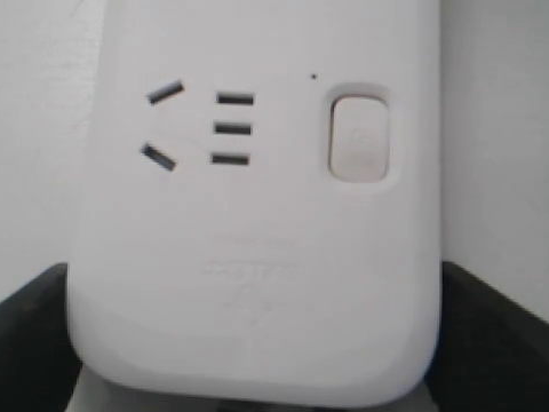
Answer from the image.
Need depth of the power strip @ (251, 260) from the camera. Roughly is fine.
103mm.
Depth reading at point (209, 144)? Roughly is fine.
108mm.
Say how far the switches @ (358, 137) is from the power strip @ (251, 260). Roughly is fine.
32mm.
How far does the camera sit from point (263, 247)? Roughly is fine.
104mm.
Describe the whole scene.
A white plastic device with rounded corners, which looks like the end of a power strip, fills most of the view. It has a group of dark socket slots on the left and a pale rounded button on the right, and it rests on a light surface. Dark gripper fingers show at the lower left and lower right edges.
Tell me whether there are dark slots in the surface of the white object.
Yes, the white object has several dark slots in its surface.
